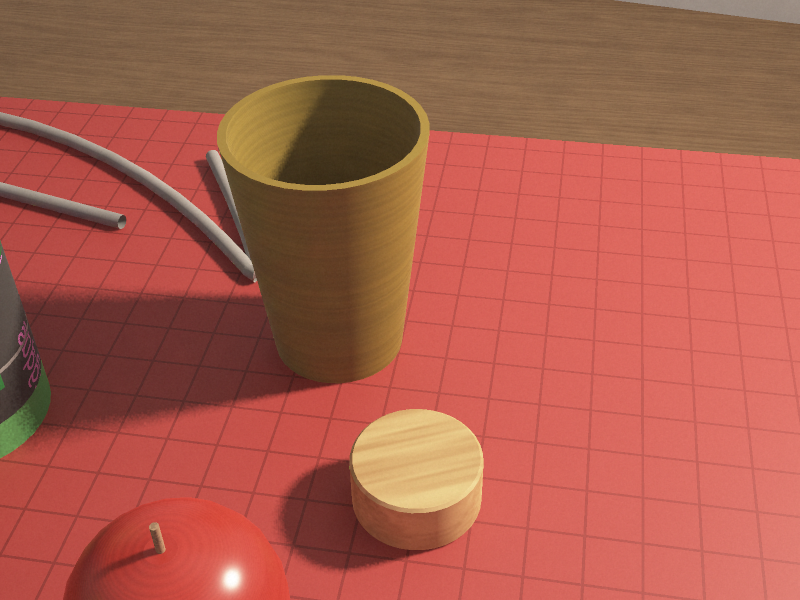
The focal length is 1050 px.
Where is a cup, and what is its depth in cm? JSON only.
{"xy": [329, 232], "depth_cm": 33.7}
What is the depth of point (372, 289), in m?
0.363
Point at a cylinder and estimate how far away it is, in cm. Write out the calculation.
Location: (416, 479)
Opposite edges: (416, 409), (416, 549)
Size in pixels = 549 − 409 = 140 px
Physical size ≈ 4.7 cm
Depth = focal length × physical size ÷ size in pixels = 1050 × 4.7 ÷ 140 = 35.2 cm
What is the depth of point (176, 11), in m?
2.474
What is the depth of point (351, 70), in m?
2.251
